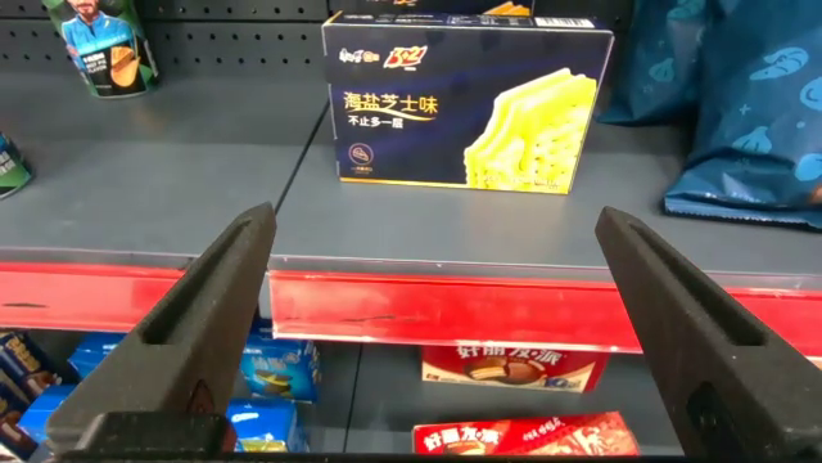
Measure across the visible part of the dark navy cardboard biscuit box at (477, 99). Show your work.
Physical size ≈ 18.2 cm
Edges: (329, 91), (594, 106)
Size in pixels = √((594 - 329)² + (106 - 91)²) = 265 px
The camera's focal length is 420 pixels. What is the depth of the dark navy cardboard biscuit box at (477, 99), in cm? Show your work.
Distance = focal length · physical size / size in pixels = 420 · 18.2 / 265 = 28.8 cm
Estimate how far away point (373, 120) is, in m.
0.296
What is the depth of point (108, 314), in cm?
25.2
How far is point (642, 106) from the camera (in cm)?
40.2
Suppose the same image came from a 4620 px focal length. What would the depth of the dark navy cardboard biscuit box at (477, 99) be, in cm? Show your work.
Distance = focal length · physical size / size in pixels = 4620 · 18.2 / 265 = 317.3 cm
